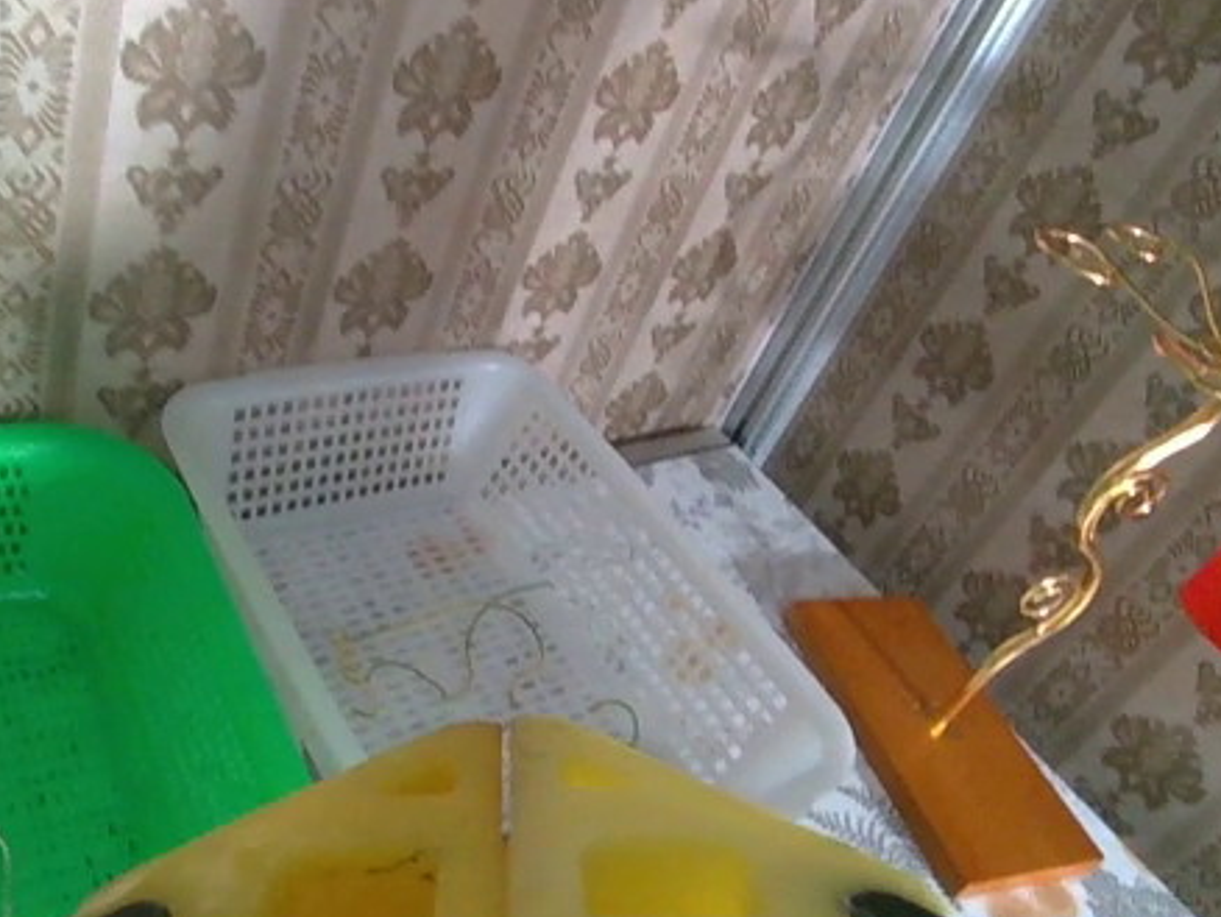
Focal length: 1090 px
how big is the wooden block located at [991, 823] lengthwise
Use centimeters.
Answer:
about 21.0 cm
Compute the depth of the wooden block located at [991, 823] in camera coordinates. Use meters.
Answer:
about 0.660 m
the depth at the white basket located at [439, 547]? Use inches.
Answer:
about 28.1 in
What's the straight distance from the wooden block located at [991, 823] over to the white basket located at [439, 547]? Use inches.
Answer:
about 15.0 in
